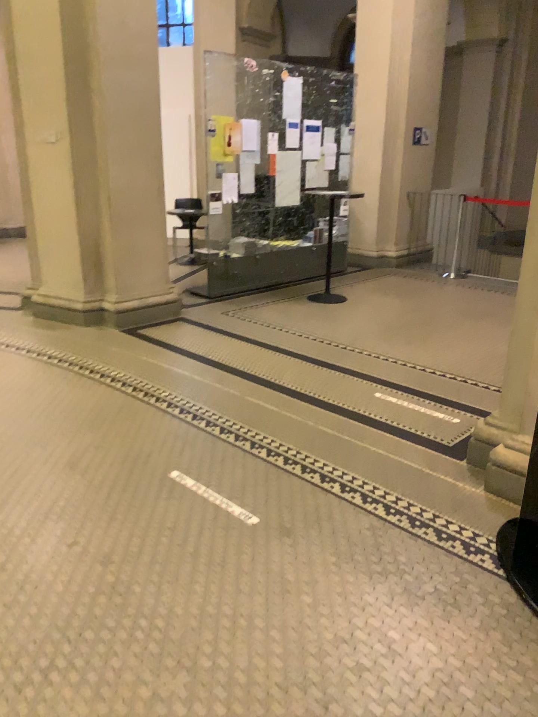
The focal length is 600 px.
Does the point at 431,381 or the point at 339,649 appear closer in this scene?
the point at 339,649

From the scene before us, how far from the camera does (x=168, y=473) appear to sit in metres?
2.92

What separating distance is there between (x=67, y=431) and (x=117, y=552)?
1.17 metres

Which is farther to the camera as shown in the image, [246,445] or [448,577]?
[246,445]

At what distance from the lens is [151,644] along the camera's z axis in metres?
1.90

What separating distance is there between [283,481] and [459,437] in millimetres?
1078

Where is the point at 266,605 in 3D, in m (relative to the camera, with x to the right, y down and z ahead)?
(-0.01, 0.88, 2.07)

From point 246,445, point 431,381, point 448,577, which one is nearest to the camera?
point 448,577

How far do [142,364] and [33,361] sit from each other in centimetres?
80

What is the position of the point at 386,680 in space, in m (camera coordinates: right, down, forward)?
(0.35, 0.98, 1.78)

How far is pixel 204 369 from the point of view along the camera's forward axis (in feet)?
14.1

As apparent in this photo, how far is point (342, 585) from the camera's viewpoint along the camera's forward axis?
7.11 ft

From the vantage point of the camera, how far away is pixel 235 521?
8.34ft

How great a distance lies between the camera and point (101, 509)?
2600 millimetres

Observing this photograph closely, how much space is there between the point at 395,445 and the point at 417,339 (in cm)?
196

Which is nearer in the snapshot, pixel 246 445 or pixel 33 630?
pixel 33 630

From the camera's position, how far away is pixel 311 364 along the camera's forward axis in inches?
175

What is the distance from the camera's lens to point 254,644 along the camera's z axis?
1.90 m

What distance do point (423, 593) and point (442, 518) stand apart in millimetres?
502

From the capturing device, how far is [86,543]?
238 centimetres

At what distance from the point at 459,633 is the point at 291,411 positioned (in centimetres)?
184

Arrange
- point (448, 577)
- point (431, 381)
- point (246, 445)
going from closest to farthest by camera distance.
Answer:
1. point (448, 577)
2. point (246, 445)
3. point (431, 381)

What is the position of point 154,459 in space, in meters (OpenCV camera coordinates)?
(-0.58, 0.56, 3.06)
